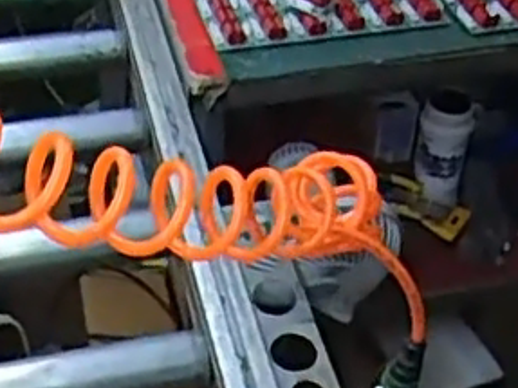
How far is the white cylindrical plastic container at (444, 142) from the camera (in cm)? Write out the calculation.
Opposite edges: (454, 90), (427, 201)
Physical size ≈ 16.7 cm
Apparent size = √((454 - 427)² + (201 - 90)²) = 114 px
Focal length ≈ 1000 px
Depth = focal length × physical size / apparent size = 1000 × 16.7 / 114 = 146.5 cm
